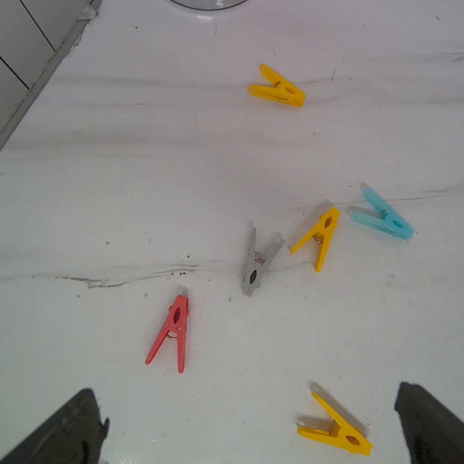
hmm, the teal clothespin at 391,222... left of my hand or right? I'd say right.
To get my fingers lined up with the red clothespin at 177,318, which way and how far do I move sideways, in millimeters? 51 mm to the left, approximately.
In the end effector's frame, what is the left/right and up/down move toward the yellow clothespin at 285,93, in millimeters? It's 46 mm to the right and 61 mm up.
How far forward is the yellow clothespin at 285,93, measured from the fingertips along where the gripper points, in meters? 0.260 m or so.
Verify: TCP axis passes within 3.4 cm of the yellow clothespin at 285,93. No
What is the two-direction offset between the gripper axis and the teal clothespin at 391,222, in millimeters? The alignment correction needed for the teal clothespin at 391,222 in the gripper frame is 137 mm to the right and 33 mm down.
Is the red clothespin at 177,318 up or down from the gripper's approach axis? For pointing at the red clothespin at 177,318, the required vertical shift in the gripper's frame is down.
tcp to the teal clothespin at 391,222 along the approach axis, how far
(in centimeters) 18.4 cm along the approach axis.
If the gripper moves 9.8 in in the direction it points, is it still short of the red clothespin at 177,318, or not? No
